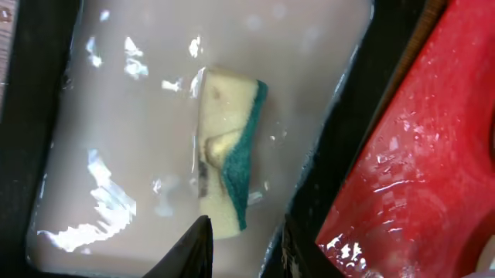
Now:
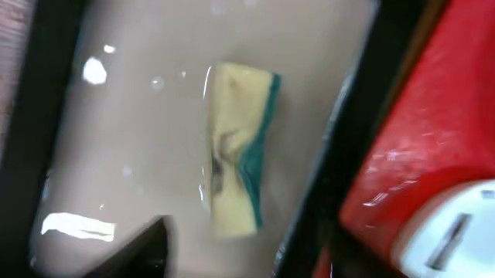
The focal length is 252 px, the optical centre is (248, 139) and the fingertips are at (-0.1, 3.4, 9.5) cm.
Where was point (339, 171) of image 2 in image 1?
[327, 177]
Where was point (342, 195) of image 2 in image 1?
[329, 203]
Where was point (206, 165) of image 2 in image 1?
[195, 163]
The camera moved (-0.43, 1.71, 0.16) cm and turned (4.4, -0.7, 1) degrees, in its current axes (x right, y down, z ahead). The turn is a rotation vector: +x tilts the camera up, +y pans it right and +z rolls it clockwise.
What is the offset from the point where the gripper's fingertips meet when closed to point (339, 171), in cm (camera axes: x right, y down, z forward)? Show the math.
In image 1: (327, 177)
Lens distortion: small
Without the rotation = (327, 177) rotated by (-4.4, 0.7, -1) degrees = (332, 196)
Shift in y = 196 - 171 = 25 px
Pixels from centre = 196 - 139 = 57 px
Depth = (focal length * move down - pixels from centre * move ahead) / shift = (252 * 1.71 - 57 * 0.16) / 25 = (430.92 - 9.12) / 25 = 421.8 / 25 = 16.9 cm
Right of the camera = (x - centre x) * depth / focal length = (339 - 248) * 16.9 / 252 = 6.1 cm
Down from the camera = (y - centre y) * depth / focal length = (171 - 139) * 16.9 / 252 = 2.1 cm
From the fingertips = (right, down, depth) - fingertips = (6.1, 2.1, 16.9) - (-0.1, 3.4, 9.5) = (6.2, -1.3, 7.4) cm
If I closed now, would that point be between the fingertips? no
